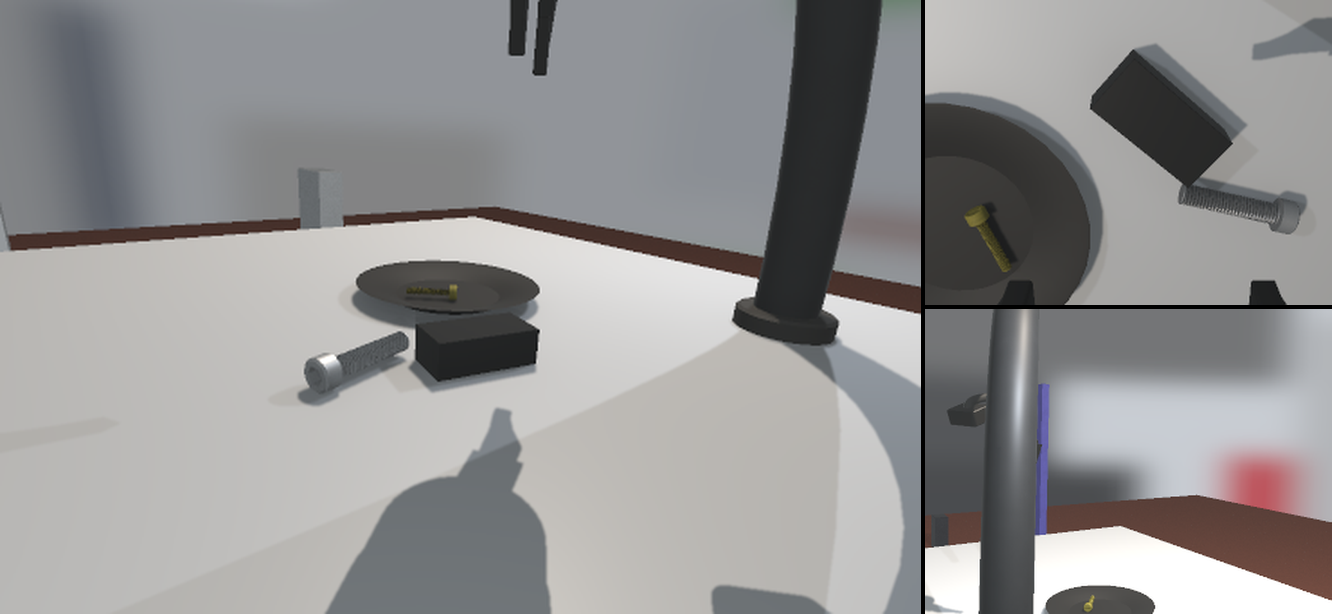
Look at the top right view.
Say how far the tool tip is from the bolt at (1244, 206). 22.9 cm
